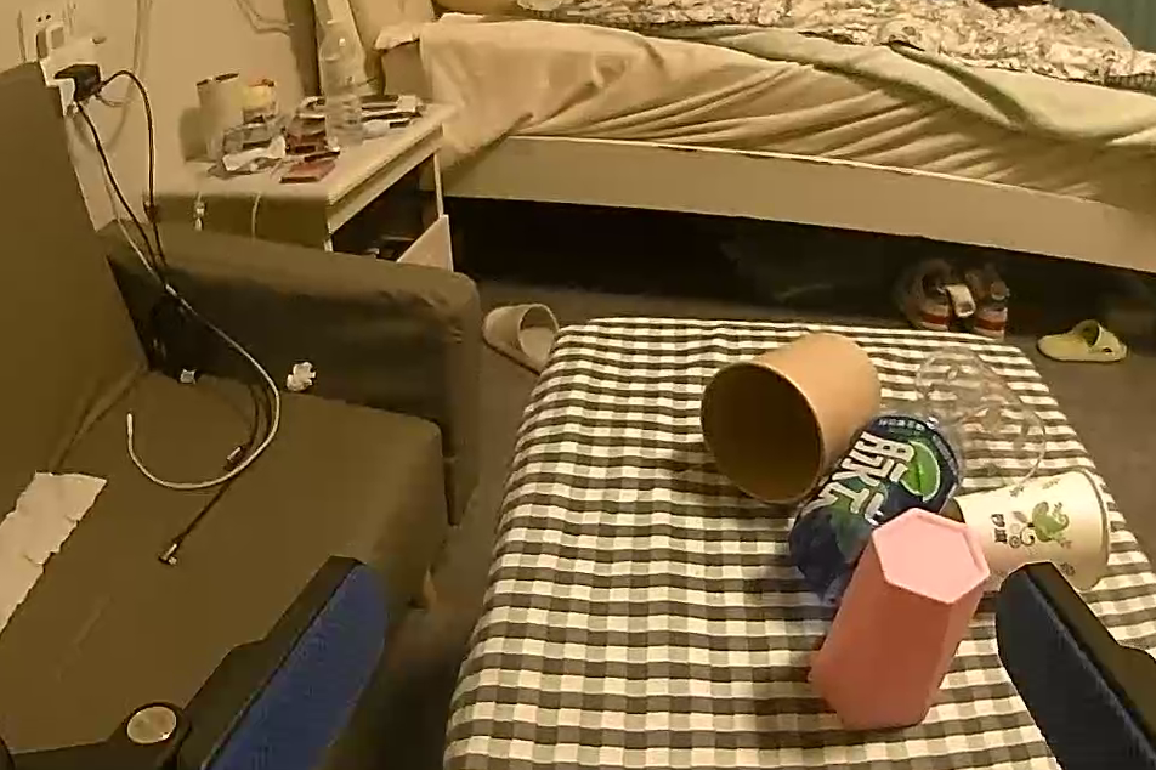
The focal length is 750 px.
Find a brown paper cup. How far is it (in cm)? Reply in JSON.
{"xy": [766, 452], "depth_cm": 46.0}
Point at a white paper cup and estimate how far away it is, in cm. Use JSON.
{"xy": [1050, 517], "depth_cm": 35.3}
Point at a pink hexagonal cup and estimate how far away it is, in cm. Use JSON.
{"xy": [914, 588], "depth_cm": 27.2}
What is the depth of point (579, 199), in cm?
148.2
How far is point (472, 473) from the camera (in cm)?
90.2
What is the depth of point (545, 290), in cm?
167.9
